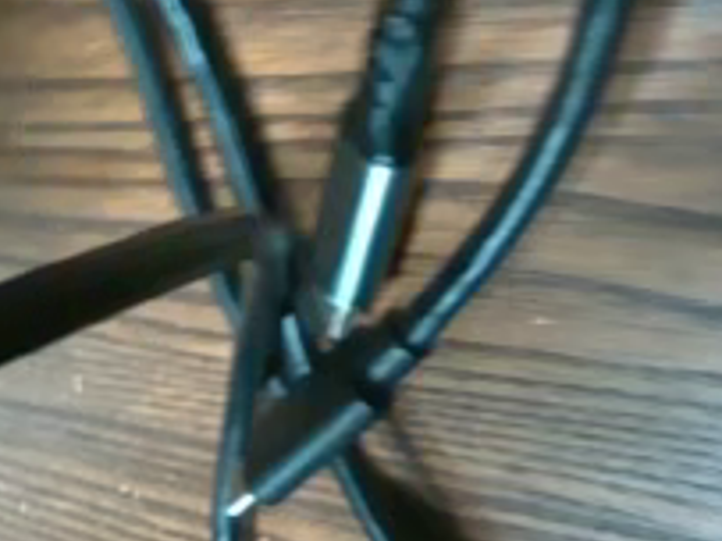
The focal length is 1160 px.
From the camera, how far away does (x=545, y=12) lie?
0.117 metres

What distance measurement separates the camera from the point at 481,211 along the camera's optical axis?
0.429ft

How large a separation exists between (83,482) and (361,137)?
98 mm

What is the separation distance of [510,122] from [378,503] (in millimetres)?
55

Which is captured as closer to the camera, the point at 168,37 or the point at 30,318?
the point at 30,318

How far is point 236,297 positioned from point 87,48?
0.130 ft

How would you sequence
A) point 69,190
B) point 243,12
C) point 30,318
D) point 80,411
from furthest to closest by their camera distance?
point 80,411 > point 69,190 > point 243,12 > point 30,318

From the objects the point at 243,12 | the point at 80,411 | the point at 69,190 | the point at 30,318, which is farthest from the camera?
the point at 80,411

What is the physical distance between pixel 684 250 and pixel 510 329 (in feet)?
0.077

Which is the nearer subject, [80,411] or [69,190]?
[69,190]

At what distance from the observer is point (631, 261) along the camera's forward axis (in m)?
0.123

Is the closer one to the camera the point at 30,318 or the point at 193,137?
the point at 30,318

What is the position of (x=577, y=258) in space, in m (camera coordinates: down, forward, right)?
(-0.001, 0.126, 0.023)

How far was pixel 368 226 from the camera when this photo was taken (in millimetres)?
132

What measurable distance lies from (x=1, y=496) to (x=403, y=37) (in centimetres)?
13.5

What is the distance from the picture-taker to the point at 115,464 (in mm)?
188

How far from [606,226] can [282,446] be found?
0.157 feet

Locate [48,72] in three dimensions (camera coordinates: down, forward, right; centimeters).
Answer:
(-2.8, 16.0, -4.4)

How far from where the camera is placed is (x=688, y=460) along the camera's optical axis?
0.129m

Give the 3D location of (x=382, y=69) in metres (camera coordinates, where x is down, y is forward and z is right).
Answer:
(-0.021, 0.124, 0.002)

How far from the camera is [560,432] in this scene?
0.137 meters

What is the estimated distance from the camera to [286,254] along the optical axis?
141 millimetres

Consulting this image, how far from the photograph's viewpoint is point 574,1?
0.378ft
